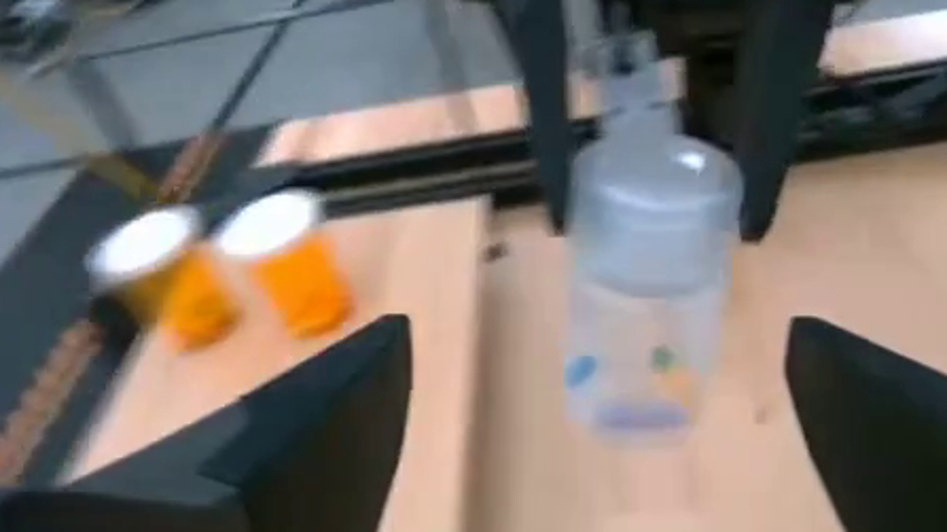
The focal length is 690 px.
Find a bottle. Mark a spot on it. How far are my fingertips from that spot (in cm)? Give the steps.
Where the fingertips would meet: pixel (599, 357), depth ≈ 11.0 cm
Bottle: pixel (653, 179), depth ≈ 12.0 cm
Forward = object depth - fingertip depth = 12.0 - 11.0 = 1.0 cm
Right of the fingertips ≈ 1.0 cm
Down from the fingertips ≈ -2.9 cm
Total distance = √(forward² + right² + down²) = √(1.0² + 1.0² + (-2.9)²) = 3.2 cm
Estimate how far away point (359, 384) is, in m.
0.08
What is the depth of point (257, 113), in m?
2.59
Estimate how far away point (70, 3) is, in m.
3.78
